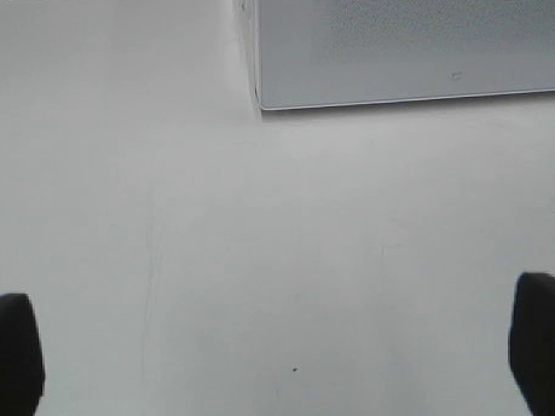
1. Need to align with the microwave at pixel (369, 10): what's my horizontal and vertical correction? Give it in m.
right by 0.073 / up by 0.032
2. If the gripper moves 0.29 m in the direction it points, is it still short of the microwave, or not? Write 1 for yes and 0 for no.
1
